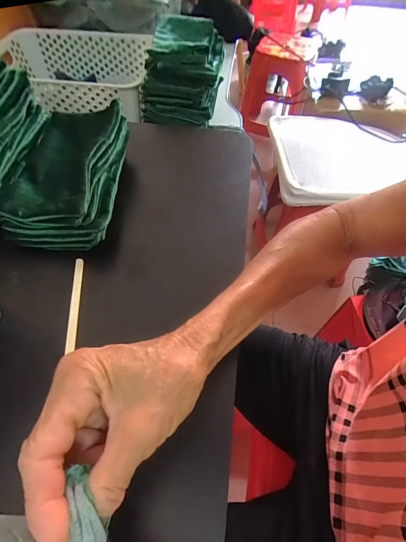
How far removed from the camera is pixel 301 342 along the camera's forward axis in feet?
1.579

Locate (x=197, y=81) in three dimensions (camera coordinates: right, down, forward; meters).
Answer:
(-0.009, -0.306, 0.488)

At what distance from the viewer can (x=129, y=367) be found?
0.170m

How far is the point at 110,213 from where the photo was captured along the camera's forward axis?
1.037 ft

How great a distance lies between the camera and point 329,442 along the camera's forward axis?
0.338m

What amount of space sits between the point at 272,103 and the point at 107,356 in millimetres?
2056

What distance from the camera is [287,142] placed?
919 mm

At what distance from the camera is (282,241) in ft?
0.913

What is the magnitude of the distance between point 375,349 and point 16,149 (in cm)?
48.0

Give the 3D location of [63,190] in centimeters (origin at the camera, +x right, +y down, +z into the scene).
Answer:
(-14.6, -8.4, 31.5)

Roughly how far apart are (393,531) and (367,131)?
118.0 centimetres

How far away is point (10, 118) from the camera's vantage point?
0.348m

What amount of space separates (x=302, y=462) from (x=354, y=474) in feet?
0.265

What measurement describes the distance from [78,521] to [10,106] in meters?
0.408

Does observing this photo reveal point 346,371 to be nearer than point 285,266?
No

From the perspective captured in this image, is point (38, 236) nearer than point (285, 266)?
No

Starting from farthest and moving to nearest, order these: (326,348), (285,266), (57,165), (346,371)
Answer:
(326,348)
(346,371)
(57,165)
(285,266)

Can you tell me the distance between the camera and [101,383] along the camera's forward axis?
16.3 centimetres

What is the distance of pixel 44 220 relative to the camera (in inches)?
11.56

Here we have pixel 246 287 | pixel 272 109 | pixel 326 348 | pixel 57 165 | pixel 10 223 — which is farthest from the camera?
pixel 272 109

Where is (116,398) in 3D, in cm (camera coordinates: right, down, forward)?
(-4.7, 6.9, 16.3)

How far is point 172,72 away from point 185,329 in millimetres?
453

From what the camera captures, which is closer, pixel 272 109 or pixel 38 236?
pixel 38 236
